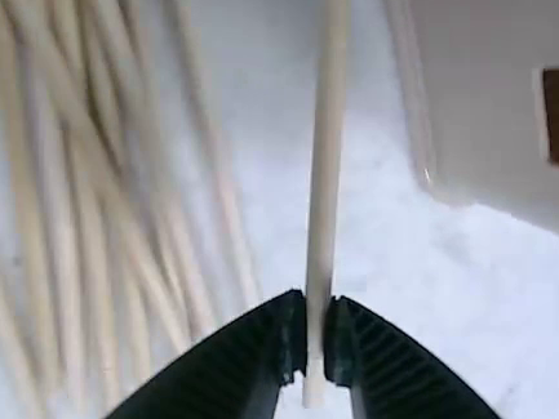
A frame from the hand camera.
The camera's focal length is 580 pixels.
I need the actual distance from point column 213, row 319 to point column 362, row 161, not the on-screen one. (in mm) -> 65mm
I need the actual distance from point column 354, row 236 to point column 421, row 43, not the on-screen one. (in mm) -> 62mm
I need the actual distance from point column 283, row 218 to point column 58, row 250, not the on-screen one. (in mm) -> 61mm
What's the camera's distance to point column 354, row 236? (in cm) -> 18.4cm
